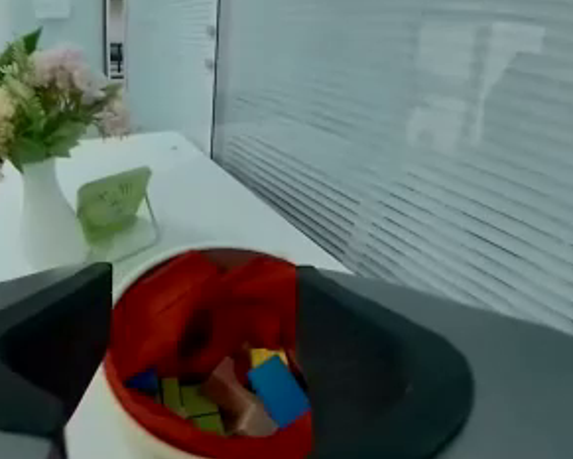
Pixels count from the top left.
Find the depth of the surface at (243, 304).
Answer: The camera is 0.267 metres from the surface at (243, 304).
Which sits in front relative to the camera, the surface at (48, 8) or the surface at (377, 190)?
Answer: The surface at (377, 190), I think.
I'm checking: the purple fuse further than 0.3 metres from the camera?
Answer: I can't spot any purple fuse.
